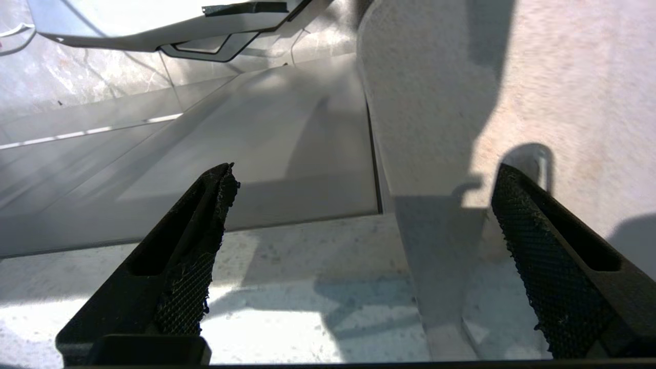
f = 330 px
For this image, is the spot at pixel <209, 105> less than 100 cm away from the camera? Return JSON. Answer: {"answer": true}
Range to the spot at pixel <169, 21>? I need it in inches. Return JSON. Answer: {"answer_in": 24.5}
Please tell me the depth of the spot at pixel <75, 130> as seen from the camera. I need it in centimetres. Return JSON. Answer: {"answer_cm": 59.7}
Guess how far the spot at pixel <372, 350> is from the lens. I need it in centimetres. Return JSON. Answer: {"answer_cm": 14.4}
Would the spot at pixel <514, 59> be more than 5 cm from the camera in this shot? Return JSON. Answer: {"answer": true}
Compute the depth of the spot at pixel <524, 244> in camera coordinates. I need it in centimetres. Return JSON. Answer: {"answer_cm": 8.5}
